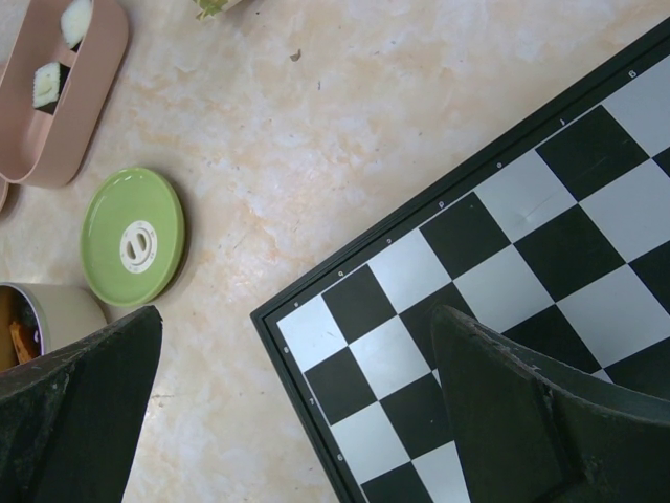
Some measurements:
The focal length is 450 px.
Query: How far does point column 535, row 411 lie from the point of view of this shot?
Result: 8.6 centimetres
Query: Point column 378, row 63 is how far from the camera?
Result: 30.2 centimetres
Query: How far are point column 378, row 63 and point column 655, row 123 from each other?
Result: 16.0 centimetres
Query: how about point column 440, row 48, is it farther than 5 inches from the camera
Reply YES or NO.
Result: YES
